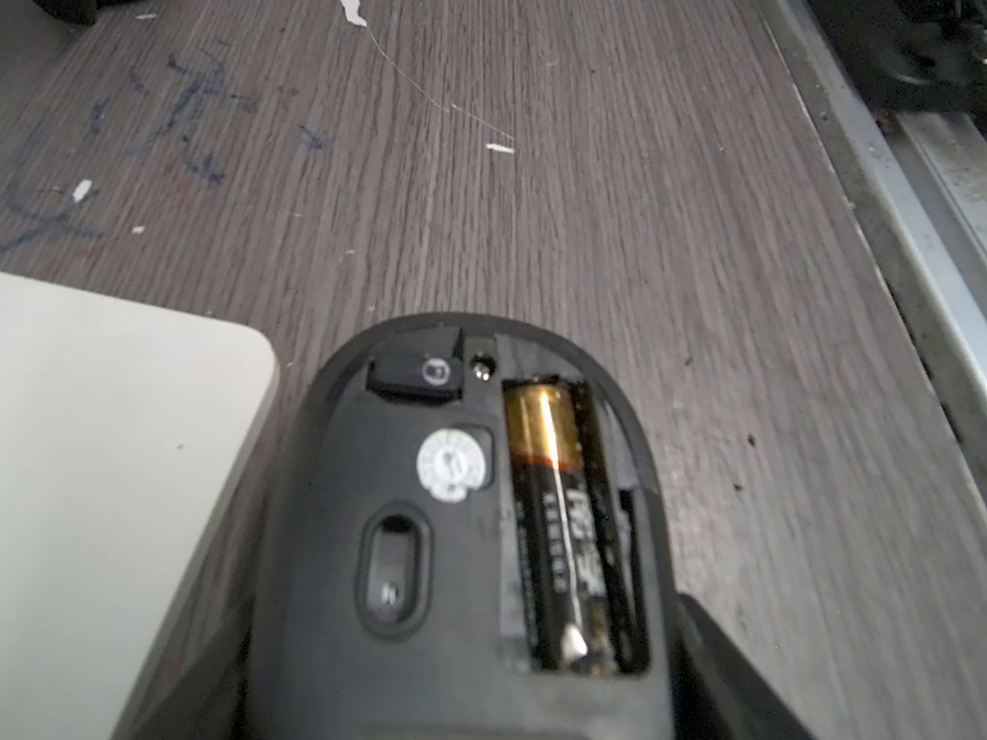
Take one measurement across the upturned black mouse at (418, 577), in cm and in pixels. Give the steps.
True size ≈ 5.7 cm
Edges: (256, 577), (673, 577)
Size in pixels = 673 - 256 = 417 px
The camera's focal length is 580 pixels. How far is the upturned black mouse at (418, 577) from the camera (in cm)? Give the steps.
Depth = focal length * true size / size in pixels = 580 * 5.7 / 417 = 7.9 cm
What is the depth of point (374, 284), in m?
0.140
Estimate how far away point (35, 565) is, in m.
0.099
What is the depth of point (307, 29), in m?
0.200
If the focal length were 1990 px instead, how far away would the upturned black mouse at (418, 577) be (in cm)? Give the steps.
Depth = focal length * true size / size in pixels = 1990 * 5.7 / 417 = 27.2 cm
